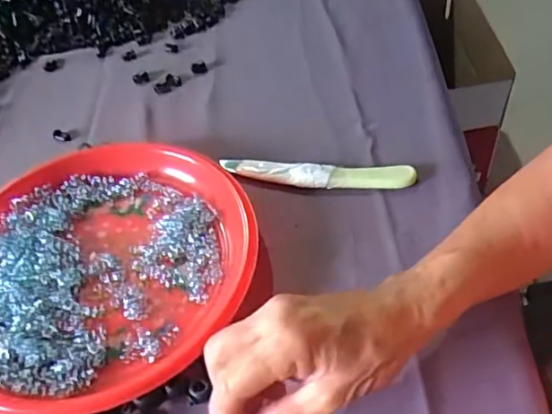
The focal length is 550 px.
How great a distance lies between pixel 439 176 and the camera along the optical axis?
0.453 metres

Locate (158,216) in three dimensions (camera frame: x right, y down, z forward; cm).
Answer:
(-9.2, 0.9, 45.0)

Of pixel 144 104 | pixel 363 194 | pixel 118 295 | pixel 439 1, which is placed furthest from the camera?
pixel 439 1

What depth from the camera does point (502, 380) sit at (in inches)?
13.11

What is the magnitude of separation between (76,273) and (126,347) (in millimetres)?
76

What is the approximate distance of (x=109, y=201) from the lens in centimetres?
47.1

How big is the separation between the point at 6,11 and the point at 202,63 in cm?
22.2

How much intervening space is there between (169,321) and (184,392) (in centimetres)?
5.5

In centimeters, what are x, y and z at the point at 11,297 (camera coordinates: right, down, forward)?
(-18.5, 6.5, 40.6)

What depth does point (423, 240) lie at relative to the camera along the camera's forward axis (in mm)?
420

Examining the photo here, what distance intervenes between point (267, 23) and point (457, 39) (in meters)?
0.717

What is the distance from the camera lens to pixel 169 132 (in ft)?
1.772

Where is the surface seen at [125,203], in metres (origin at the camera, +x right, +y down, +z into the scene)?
(-0.123, -0.002, 0.469)

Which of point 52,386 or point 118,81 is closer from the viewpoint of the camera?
point 52,386

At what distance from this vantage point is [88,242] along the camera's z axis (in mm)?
444

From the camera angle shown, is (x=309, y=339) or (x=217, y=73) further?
(x=217, y=73)

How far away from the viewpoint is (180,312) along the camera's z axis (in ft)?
1.292

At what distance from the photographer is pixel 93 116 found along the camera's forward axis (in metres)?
0.543

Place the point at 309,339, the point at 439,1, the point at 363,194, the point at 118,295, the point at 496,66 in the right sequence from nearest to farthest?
the point at 309,339 < the point at 118,295 < the point at 363,194 < the point at 439,1 < the point at 496,66

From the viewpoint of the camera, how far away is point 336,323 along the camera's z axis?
11.02 inches

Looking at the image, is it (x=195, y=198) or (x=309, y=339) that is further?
(x=195, y=198)

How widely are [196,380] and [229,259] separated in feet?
0.314

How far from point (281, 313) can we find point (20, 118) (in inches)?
15.03
